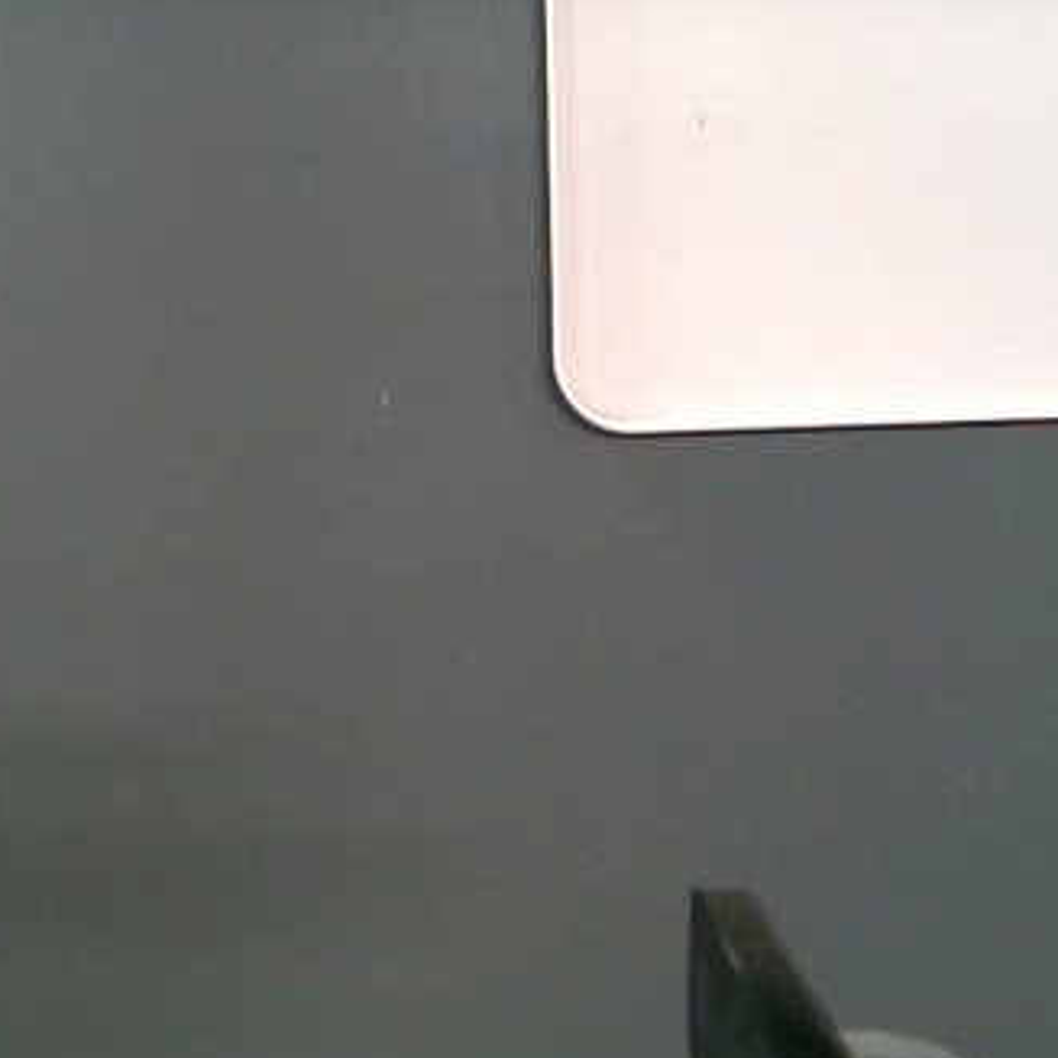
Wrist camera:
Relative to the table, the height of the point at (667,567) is 0.0 cm.
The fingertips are 41.5 cm off the table.
